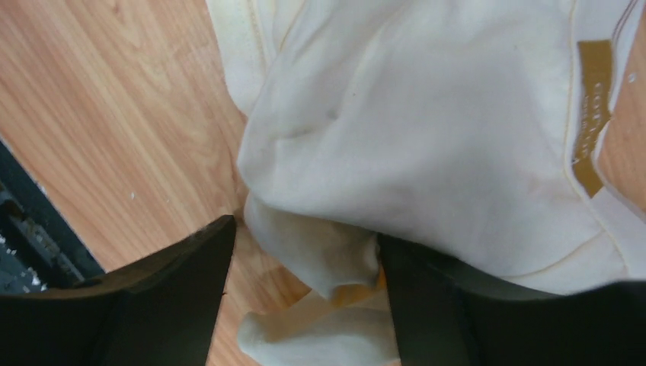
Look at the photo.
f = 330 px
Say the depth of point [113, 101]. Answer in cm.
13.6

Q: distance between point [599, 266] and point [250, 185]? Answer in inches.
5.9

